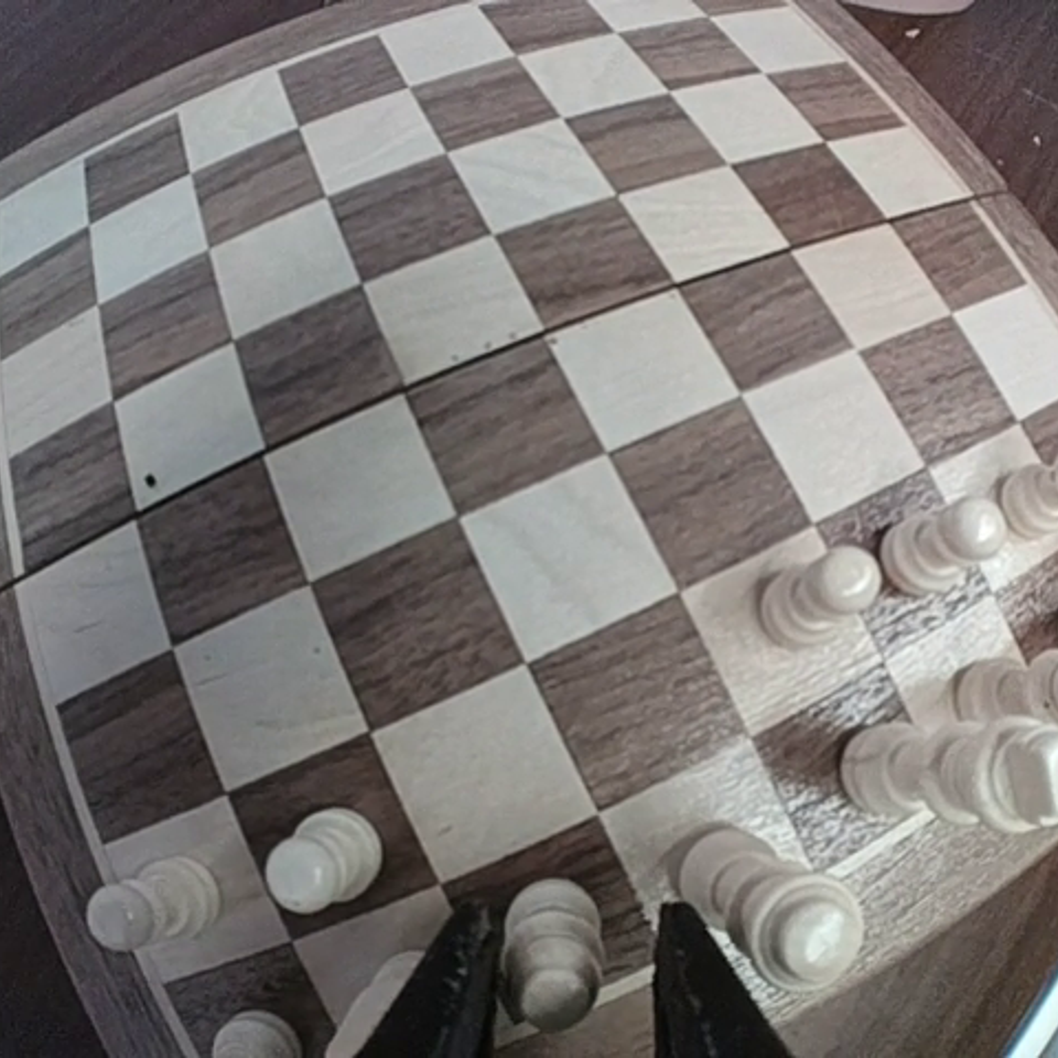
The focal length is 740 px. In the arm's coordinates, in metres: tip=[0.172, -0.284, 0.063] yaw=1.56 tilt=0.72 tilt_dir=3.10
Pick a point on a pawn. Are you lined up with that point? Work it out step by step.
Pawn: at (325, 865)
Spot straight below the gripper: (576, 936)
Error right in the image ≈ -0.036 m
Error up in the image ≈ 0.008 m
Image right, in the arm's axes = (cos(yaw), sin(yaw)) = (cos(1.56), sin(1.56)) = (0.011, 1.000)
Image up, in the arm's axes = (-sin(yaw), cos(yaw)) = (-1.000, 0.011)
Move = error right × image right + error up × image up = -0.036 × (0.011, 1.000) + 0.008 × (-1.000, 0.011) = (-0.008, -0.036) m
Goal = tip + move = (0.172, -0.284) + (-0.008, -0.036) = (0.164, -0.320) m
Length of the move = √((-0.008)² + (-0.036)²) = 0.037 m
Lined up (within 0.02 m)? 0.037 ≥ 0.02, so no
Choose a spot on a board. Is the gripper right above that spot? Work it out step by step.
Board: at (413, 364)
Spot straight below the gripper: (576, 936)
Error right in the image ≈ -0.032 m
Error up in the image ≈ 0.101 m
Image right, in the arm's axes = (cos(yaw), sin(yaw)) = (cos(1.56), sin(1.56)) = (0.011, 1.000)
Image up, in the arm's axes = (-sin(yaw), cos(yaw)) = (-1.000, 0.011)
Move = error right × image right + error up × image up = -0.032 × (0.011, 1.000) + 0.101 × (-1.000, 0.011) = (-0.101, -0.031) m
Goal = tip + move = (0.172, -0.284) + (-0.101, -0.031) = (0.071, -0.315) m
Length of the move = √((-0.101)² + (-0.031)²) = 0.106 m
Lined up (within 0.02 m)? 0.106 ≥ 0.02, so no
